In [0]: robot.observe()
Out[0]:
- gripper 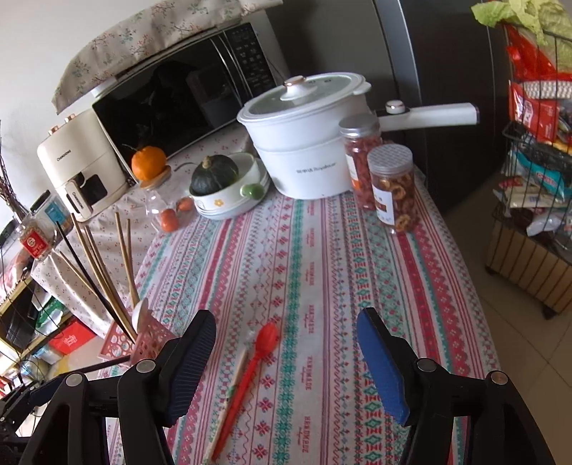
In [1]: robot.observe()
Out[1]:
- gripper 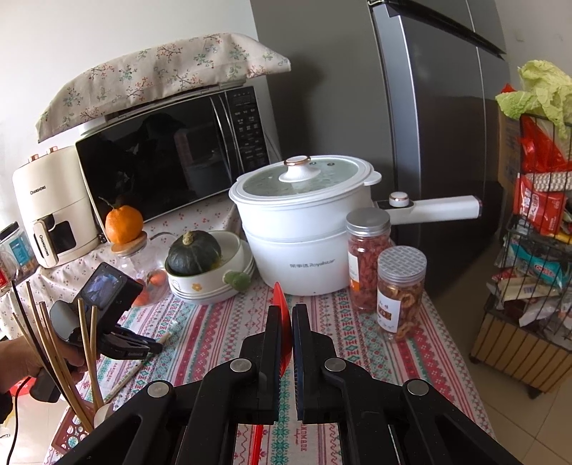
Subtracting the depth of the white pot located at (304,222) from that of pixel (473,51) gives 140 millimetres.
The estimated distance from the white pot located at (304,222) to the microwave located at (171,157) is 395 millimetres.
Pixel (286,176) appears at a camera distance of 420 millimetres.
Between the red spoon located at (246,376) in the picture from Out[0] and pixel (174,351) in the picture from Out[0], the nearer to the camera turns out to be pixel (174,351) in the picture from Out[0].
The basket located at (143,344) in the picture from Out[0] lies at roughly 255 millimetres from the camera.
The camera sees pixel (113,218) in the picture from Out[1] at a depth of 429 millimetres.
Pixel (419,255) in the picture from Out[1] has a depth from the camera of 283 millimetres.
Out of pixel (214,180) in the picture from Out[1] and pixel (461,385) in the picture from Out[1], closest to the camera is pixel (461,385) in the picture from Out[1].
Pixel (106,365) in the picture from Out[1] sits 342 millimetres from the camera.
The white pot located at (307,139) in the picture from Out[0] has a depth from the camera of 382 millimetres.
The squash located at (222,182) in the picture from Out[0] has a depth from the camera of 496 millimetres.
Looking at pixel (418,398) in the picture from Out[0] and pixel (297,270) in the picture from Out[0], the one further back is pixel (297,270) in the picture from Out[0].
